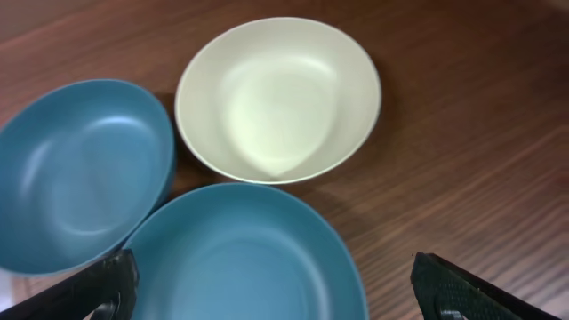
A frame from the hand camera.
TCP advance needed to reach the light blue bowl at 87,141	24 cm
